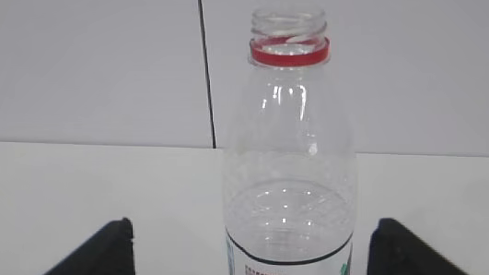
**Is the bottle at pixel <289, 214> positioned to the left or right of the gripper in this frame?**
right

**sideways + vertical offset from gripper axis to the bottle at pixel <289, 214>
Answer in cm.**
right by 1.8; down by 3.3

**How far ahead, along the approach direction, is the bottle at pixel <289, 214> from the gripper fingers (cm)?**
6.1

